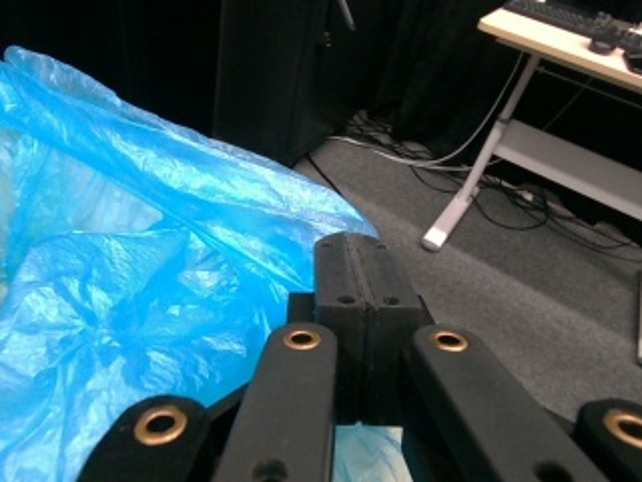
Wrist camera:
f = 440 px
distance camera the bag at pixel (119,272)
Don't guess: give "None" if it isn't shown. 0.15 m
